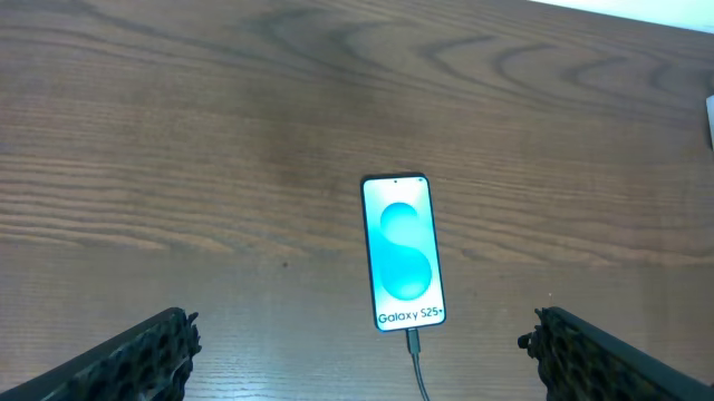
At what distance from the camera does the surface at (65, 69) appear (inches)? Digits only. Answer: 14.0
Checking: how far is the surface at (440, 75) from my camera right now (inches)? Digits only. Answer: 17.1
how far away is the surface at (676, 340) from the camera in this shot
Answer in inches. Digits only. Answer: 16.9
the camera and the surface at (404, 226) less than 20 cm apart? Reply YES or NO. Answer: NO
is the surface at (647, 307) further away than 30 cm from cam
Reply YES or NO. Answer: YES
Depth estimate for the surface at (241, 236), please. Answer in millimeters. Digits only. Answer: 357
